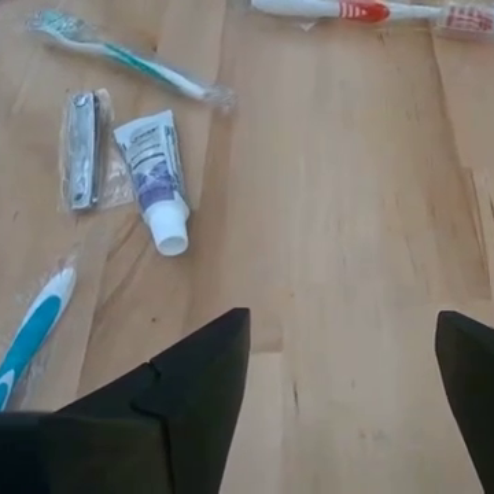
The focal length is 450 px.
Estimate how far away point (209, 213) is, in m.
0.234
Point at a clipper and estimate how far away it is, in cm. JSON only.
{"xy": [81, 131], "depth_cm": 25.6}
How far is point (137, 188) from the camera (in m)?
0.224
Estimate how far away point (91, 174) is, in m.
0.245
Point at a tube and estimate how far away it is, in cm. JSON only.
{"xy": [154, 179], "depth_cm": 22.1}
